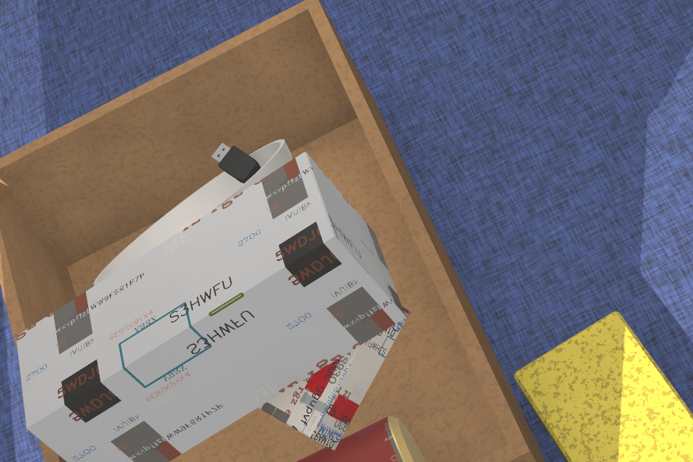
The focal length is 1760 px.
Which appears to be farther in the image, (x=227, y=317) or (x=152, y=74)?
(x=152, y=74)

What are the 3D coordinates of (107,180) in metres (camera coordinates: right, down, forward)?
(-0.165, -0.035, 1.217)

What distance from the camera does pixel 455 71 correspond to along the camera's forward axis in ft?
4.086

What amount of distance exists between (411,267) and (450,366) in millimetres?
84

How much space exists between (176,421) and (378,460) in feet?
0.385

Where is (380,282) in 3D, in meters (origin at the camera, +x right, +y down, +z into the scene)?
(0.019, 0.029, 0.982)

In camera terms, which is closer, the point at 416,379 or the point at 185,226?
the point at 416,379

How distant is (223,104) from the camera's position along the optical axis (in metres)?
1.198

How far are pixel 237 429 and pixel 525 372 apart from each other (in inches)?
7.93

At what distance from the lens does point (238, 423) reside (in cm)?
114.2

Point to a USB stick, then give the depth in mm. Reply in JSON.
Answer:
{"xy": [236, 162], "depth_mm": 1165}

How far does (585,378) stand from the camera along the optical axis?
103.8 cm

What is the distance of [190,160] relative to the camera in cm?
122.8

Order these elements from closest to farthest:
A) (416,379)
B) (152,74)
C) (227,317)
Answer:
(227,317) → (416,379) → (152,74)

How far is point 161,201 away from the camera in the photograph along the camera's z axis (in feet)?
4.098

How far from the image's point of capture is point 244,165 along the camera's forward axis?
1160mm

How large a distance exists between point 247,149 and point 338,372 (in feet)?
0.903

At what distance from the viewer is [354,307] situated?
0.979 m
